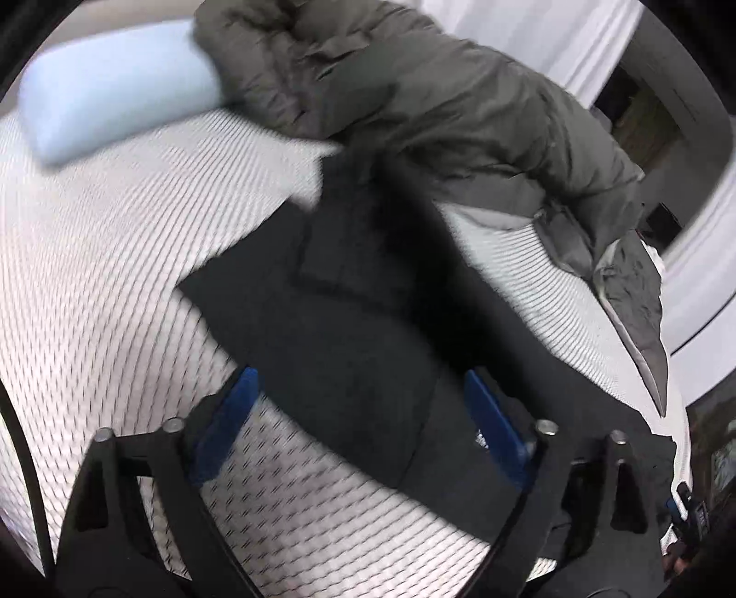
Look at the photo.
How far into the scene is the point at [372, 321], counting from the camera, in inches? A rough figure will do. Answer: 10 in
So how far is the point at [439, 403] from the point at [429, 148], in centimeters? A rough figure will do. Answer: 40 cm
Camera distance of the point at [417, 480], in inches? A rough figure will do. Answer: 7 in
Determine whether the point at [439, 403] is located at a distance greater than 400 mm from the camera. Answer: no
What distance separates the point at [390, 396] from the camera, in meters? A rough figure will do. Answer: 0.21 m
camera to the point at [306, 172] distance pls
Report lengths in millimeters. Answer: 359 mm
